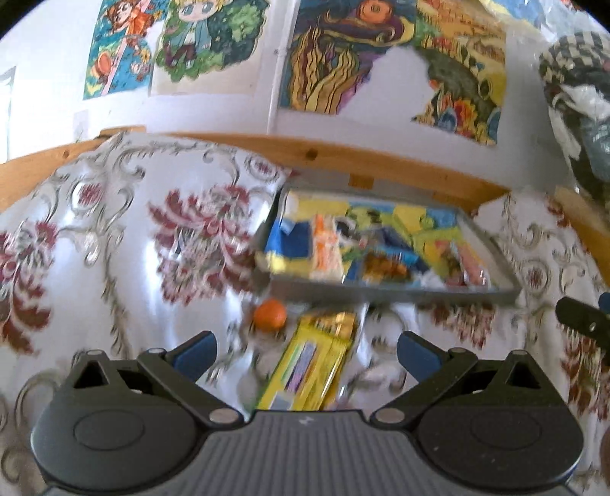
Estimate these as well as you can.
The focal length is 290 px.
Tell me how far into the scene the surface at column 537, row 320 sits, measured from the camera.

31.1 centimetres

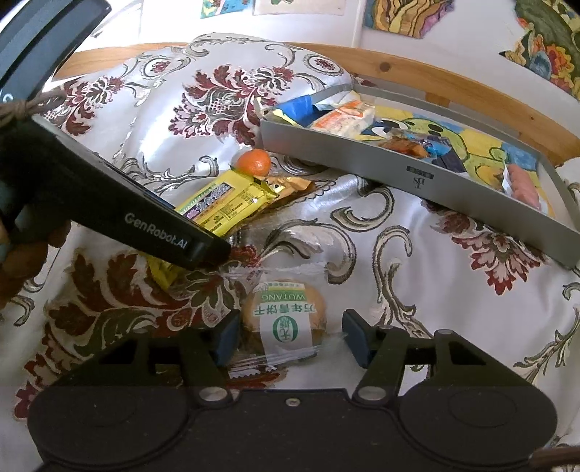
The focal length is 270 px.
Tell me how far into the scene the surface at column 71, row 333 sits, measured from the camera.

11.6 centimetres

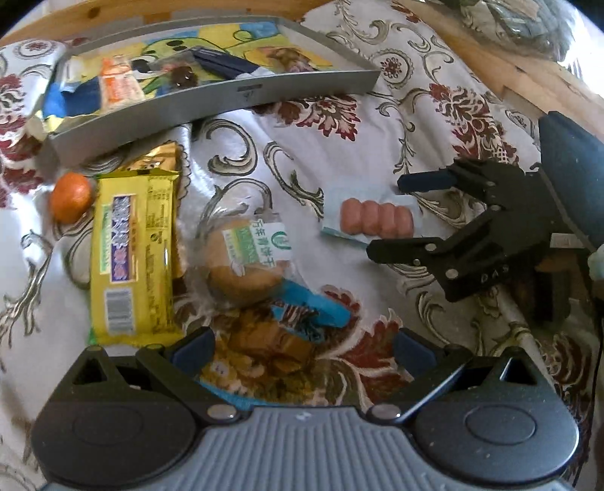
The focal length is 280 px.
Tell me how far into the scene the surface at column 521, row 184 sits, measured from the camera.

16.6 centimetres

